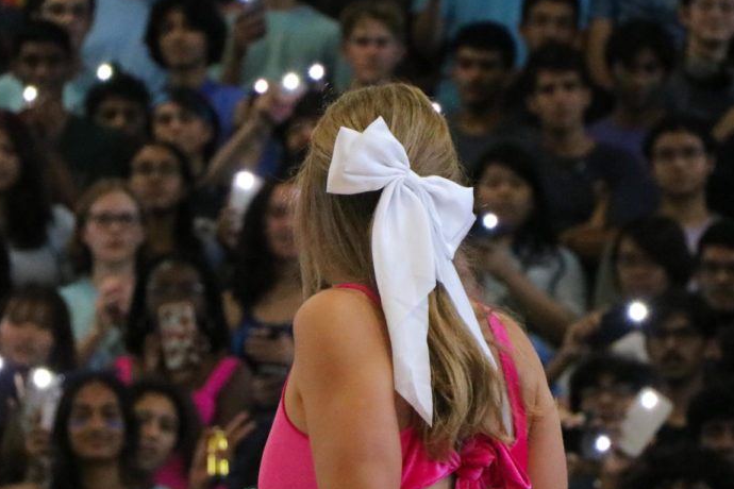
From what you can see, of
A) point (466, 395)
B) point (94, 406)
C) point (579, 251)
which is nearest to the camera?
point (466, 395)

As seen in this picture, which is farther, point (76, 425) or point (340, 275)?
point (76, 425)

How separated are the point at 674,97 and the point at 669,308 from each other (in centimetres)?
311

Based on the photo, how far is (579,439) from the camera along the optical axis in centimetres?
1173

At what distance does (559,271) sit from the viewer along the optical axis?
13.3 metres

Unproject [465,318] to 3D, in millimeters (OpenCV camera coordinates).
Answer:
(123, 93, 5492)

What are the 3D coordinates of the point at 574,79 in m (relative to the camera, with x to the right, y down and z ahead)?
(0.68, -0.54, 14.23)

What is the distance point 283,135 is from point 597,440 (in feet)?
10.7

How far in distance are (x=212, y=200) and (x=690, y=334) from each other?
2705mm

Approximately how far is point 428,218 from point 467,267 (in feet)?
1.34

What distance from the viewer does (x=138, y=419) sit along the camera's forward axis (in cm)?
1173

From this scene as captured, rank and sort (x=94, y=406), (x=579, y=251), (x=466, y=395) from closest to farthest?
(x=466, y=395) → (x=94, y=406) → (x=579, y=251)

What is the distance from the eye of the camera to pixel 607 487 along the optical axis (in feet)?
37.3

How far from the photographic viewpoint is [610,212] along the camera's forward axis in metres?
14.0

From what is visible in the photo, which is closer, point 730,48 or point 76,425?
point 76,425

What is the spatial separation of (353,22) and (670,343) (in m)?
2.90

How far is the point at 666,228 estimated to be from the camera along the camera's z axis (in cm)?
1291

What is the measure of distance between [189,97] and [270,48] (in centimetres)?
87

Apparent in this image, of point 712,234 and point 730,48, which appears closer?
point 712,234

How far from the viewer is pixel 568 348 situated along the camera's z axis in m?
12.3

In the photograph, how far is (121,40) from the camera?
15.9 m

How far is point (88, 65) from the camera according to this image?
52.4 feet

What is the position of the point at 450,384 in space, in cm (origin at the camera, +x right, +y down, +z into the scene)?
(10, 17, 539)
